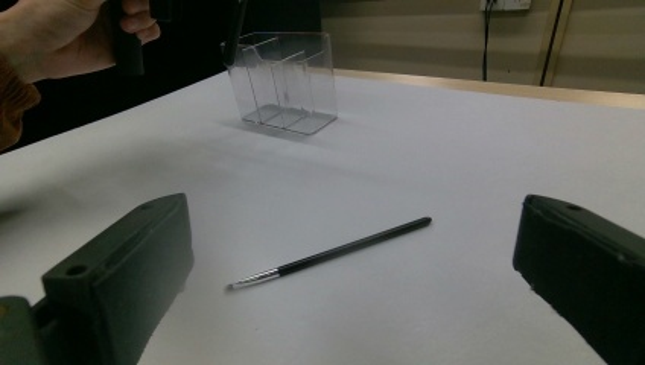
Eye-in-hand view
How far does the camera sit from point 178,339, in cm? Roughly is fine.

approximately 19cm

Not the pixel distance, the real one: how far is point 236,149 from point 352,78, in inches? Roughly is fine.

approximately 10in

